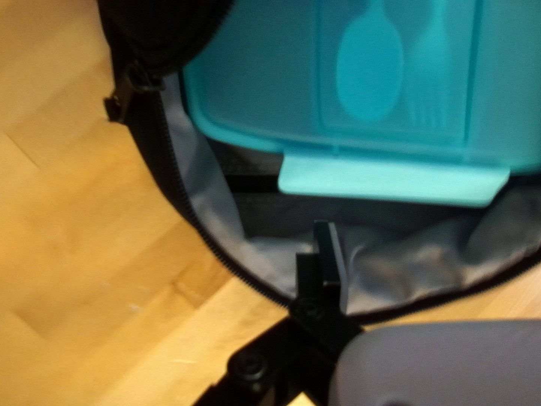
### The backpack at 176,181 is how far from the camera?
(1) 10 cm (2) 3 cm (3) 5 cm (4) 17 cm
4

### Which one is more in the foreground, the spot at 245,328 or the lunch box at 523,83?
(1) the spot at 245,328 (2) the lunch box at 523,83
2

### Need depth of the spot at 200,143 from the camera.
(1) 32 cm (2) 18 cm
2

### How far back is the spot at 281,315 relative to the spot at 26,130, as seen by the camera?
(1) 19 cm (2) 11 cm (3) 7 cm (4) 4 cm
4

